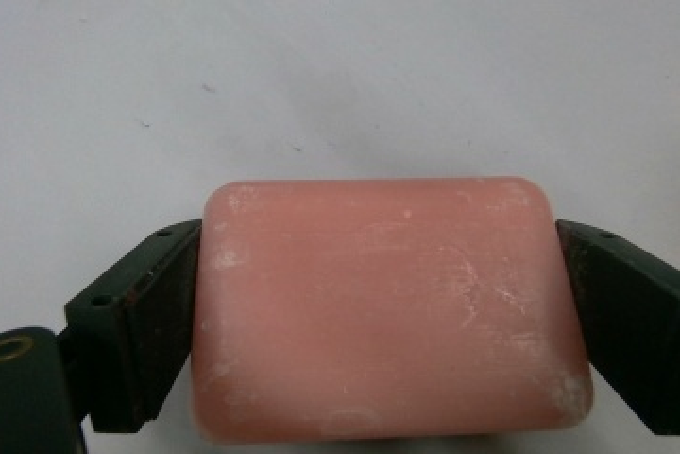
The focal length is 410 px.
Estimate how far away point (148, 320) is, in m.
0.07
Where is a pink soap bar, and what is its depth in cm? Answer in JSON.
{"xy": [386, 326], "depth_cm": 7.6}
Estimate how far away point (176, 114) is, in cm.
12.8
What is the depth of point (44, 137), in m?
0.12
